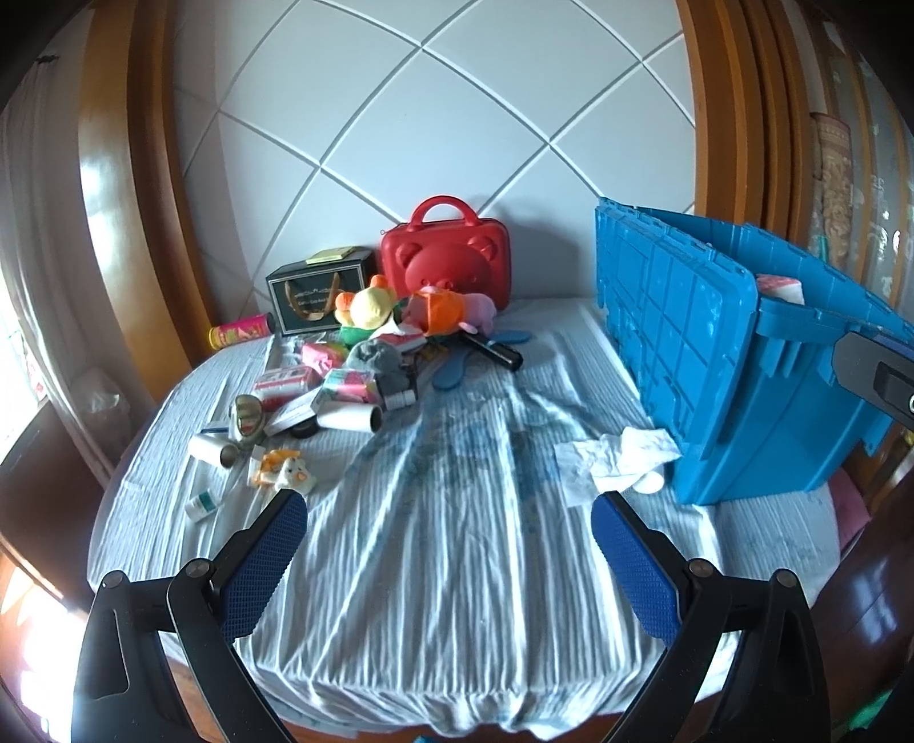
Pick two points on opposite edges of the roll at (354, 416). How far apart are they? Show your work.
Real size ≈ 10.5 cm
Opposite edges: (317, 413), (382, 419)
Size in the image = sqrt((382 - 317)^2 + (419 - 413)^2) = 65 px
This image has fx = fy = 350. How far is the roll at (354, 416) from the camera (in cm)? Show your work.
Distance = focal length * real size / size in the image = 350 * 10.5 / 65 = 56.5 cm
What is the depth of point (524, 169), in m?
0.75
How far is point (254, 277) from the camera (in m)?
0.91
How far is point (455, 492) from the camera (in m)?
0.43
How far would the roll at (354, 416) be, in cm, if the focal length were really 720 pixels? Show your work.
Distance = focal length * real size / size in the image = 720 * 10.5 / 65 = 116.3 cm
